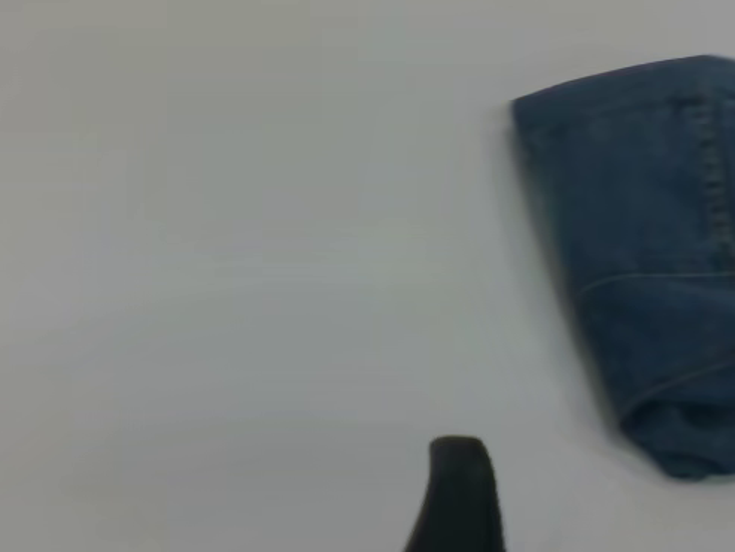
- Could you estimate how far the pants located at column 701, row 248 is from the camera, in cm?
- roughly 53.4 centimetres
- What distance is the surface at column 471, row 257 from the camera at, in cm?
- roughly 58.5 centimetres
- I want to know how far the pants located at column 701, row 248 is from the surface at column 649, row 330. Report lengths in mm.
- roughly 64 millimetres
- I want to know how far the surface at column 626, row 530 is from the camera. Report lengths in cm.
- roughly 48.9 centimetres
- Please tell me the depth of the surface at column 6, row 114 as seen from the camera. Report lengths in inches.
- roughly 24.2 inches
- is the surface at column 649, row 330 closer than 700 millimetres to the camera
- yes
